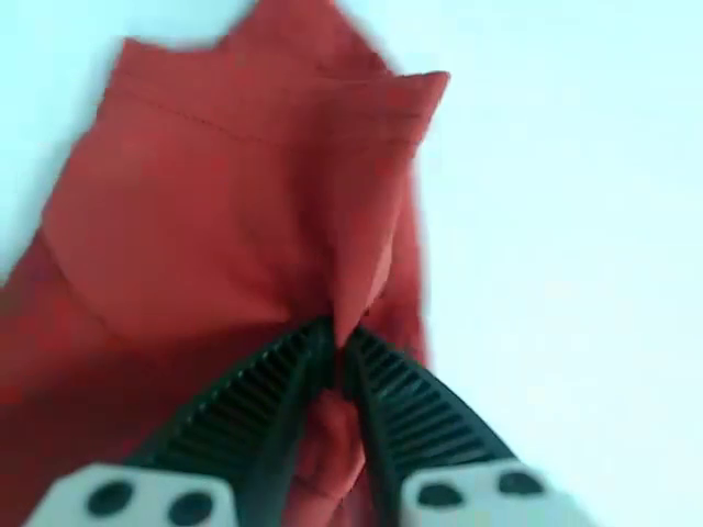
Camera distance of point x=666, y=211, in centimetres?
17.4 cm
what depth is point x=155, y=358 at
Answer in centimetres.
14.0 cm
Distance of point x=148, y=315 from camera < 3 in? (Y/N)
N
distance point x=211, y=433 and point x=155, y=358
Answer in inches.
2.4 in
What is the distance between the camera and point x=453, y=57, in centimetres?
16.4 cm
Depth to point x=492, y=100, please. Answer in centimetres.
16.6 cm
